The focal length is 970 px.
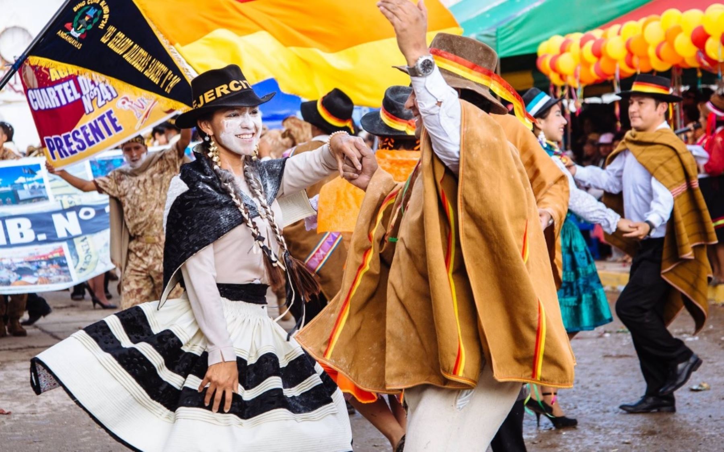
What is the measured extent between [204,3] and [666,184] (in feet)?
10.3

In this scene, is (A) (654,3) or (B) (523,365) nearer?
(B) (523,365)

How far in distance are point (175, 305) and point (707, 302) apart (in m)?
3.99

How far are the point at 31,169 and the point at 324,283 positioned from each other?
4.30m

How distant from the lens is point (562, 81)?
1229 cm

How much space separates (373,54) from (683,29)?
4.51m

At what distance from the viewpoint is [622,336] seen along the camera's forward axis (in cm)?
895

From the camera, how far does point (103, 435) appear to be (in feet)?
19.4

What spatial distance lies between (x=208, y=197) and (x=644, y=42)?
7.71 m

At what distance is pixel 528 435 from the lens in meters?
5.79

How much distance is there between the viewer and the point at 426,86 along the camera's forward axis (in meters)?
2.97

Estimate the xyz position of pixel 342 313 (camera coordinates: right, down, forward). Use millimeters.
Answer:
(-69, 318, 3525)

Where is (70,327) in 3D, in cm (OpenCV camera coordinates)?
(-301, 104, 1001)

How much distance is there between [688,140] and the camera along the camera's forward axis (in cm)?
1234

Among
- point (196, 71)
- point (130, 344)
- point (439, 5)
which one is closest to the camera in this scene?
point (130, 344)

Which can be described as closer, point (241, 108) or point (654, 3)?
point (241, 108)

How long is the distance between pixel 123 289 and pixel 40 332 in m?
3.09

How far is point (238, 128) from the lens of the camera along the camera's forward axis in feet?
13.0

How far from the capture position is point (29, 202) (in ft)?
31.0

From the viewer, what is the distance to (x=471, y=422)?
326 centimetres

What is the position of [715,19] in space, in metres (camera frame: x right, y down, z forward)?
(3.29, -1.92, 9.02)

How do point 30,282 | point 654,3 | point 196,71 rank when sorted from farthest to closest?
point 654,3, point 30,282, point 196,71

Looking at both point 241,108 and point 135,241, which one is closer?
point 241,108
